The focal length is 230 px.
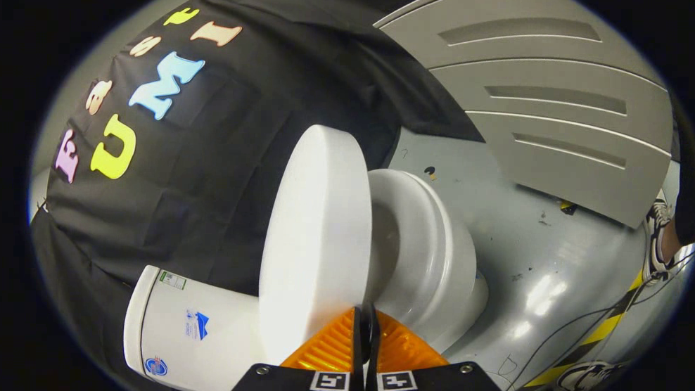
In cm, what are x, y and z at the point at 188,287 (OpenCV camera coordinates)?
(-35.6, 21.5, 37.8)

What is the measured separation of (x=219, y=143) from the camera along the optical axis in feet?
2.77

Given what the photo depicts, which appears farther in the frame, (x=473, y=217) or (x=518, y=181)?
(x=473, y=217)

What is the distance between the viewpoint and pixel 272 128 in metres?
0.90

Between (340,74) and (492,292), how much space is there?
43.96 inches

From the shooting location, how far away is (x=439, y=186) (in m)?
0.77

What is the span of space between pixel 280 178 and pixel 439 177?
0.64 metres

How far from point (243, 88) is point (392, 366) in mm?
1083

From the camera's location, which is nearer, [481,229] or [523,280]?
[523,280]

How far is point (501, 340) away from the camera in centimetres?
35.2

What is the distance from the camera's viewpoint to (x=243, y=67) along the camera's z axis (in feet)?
2.61

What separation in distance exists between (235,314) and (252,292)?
2.400ft

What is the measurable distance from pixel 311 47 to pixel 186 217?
102.2 cm

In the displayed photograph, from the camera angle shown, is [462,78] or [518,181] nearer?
[462,78]

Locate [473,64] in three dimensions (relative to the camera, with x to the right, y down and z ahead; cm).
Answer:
(15.7, -20.5, 22.2)

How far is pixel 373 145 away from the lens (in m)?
1.08

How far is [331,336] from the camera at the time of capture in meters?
0.10

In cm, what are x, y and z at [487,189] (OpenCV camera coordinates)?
(42.6, -3.0, 61.7)

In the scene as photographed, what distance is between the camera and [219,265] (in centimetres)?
93.1

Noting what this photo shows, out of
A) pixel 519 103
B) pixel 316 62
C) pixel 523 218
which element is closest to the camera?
pixel 519 103

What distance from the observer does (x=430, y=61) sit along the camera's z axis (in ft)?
0.91

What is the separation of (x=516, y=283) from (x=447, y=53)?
1.895 ft

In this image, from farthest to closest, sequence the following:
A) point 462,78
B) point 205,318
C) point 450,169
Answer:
point 450,169 → point 205,318 → point 462,78
